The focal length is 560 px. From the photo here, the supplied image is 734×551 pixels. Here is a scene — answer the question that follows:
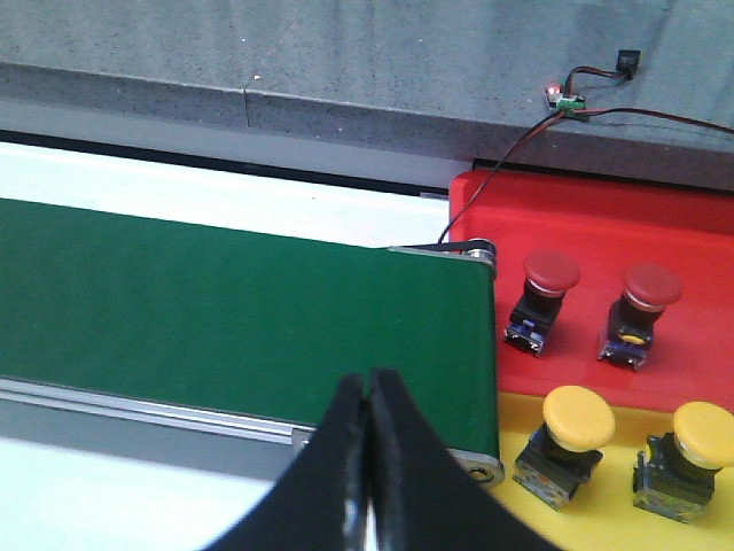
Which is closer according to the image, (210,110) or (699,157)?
(699,157)

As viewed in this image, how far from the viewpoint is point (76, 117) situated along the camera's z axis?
57.9 centimetres

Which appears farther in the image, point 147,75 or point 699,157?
point 147,75

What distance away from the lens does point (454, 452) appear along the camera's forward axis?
295 millimetres

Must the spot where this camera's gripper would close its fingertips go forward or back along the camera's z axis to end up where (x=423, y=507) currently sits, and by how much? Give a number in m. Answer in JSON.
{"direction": "back", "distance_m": 0.049}

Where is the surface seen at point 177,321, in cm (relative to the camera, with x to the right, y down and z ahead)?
(-11.5, 3.7, 35.1)

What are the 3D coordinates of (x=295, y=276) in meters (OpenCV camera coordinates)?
(-0.047, 0.009, 0.385)

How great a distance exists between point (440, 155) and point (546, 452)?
298mm

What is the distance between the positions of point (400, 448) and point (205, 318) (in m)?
0.29

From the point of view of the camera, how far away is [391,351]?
1.125ft

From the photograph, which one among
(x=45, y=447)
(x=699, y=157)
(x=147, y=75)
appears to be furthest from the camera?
(x=147, y=75)

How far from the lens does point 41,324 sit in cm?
34.5

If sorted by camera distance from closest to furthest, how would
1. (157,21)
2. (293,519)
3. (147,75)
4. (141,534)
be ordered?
(293,519) < (141,534) < (147,75) < (157,21)

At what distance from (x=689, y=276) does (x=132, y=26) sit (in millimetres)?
604

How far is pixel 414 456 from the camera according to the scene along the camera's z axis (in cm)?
8.0

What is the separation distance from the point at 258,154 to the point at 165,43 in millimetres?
148

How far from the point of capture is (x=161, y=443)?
1.149 feet

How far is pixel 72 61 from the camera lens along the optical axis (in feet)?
1.78

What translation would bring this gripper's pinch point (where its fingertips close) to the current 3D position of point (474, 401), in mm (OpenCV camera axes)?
(60, 46, 203)

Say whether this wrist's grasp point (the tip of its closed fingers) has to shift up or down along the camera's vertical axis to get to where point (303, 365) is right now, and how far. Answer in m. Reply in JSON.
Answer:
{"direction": "down", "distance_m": 0.029}

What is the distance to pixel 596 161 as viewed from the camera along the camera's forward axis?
505 mm

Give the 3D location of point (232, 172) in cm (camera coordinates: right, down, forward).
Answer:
(-13.8, -9.4, 59.6)

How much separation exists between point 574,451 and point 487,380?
0.189ft

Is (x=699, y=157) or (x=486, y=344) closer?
(x=486, y=344)

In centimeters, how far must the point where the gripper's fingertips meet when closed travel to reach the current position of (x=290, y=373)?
21.9

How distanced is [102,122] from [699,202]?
0.58 m

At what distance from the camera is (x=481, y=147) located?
517mm
